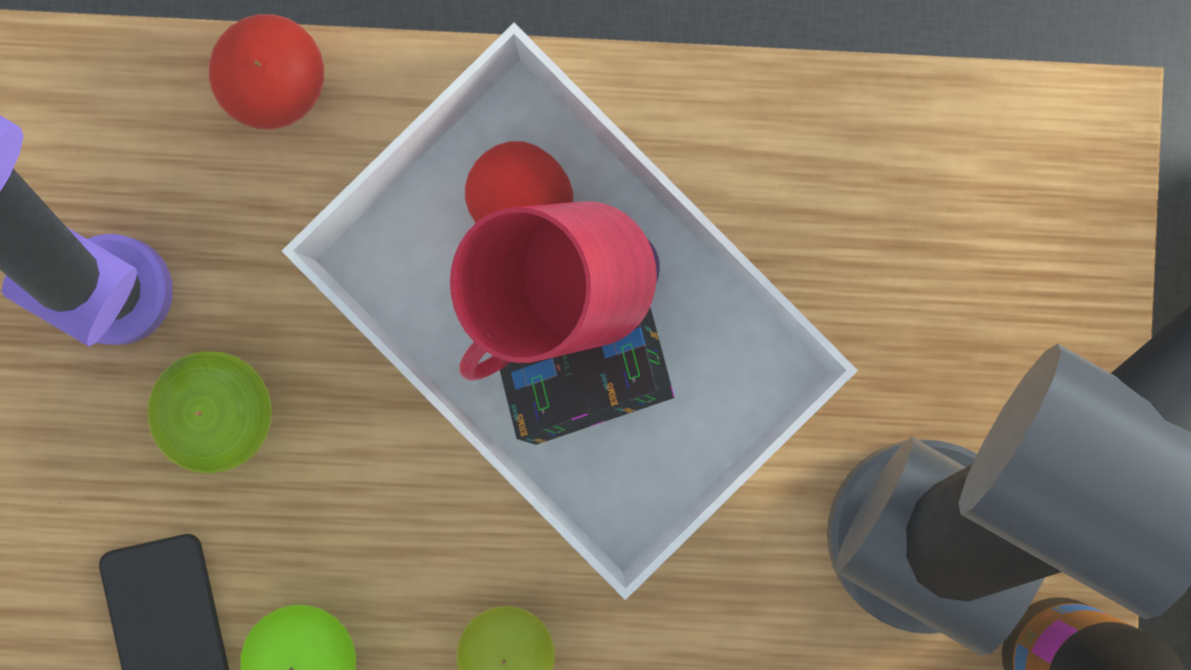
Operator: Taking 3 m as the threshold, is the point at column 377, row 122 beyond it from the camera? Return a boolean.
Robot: false
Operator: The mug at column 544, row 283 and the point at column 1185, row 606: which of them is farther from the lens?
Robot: point at column 1185, row 606
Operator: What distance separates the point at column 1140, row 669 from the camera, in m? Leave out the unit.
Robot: 1.28
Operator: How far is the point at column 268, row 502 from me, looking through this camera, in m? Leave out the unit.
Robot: 1.51
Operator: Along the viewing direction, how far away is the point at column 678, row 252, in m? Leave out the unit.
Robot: 1.51
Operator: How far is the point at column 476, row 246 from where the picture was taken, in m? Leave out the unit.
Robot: 1.35
